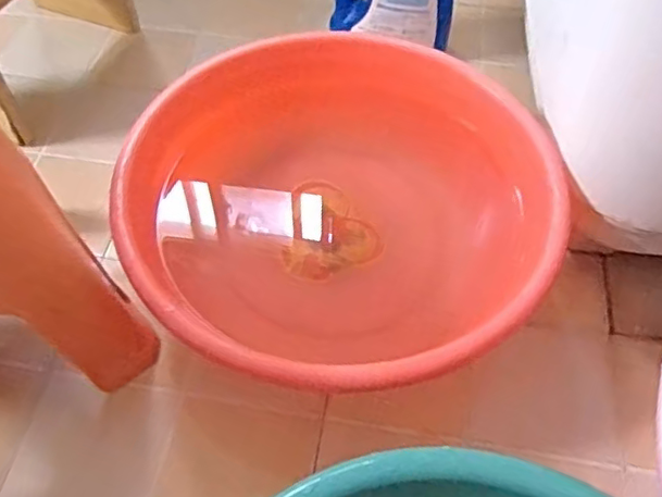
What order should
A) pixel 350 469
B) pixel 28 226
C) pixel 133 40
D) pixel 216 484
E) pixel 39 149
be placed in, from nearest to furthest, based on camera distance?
1. pixel 350 469
2. pixel 28 226
3. pixel 216 484
4. pixel 39 149
5. pixel 133 40

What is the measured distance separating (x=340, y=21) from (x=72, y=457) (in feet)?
2.353

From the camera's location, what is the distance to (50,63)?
1.061 m

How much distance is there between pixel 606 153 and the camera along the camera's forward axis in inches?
25.07

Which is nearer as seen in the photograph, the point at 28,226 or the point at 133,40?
the point at 28,226

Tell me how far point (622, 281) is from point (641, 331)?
62 millimetres

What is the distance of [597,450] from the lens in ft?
2.241

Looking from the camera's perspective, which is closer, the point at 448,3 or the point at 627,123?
the point at 627,123

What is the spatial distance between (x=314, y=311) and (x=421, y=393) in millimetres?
144

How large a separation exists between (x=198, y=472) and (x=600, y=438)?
0.416m

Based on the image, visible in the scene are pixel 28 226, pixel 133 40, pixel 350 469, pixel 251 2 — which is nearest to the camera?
pixel 350 469

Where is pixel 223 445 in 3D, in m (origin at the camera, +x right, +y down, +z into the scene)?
(-0.107, 0.193, 0.634)

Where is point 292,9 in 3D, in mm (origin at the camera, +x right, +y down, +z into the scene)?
(-71, -434, 1145)

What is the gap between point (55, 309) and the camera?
629 millimetres

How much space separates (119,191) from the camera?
65.4 cm

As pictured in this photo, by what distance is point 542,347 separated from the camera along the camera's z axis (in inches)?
28.15

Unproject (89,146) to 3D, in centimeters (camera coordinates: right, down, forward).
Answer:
(-35.9, -15.2, 93.2)

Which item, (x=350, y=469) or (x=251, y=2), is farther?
(x=251, y=2)

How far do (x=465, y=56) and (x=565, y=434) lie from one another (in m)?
0.604

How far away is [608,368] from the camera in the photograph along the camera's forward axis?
0.718 metres

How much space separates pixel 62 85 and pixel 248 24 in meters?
0.359

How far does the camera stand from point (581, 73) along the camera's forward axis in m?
0.645

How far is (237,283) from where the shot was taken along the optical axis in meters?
0.711
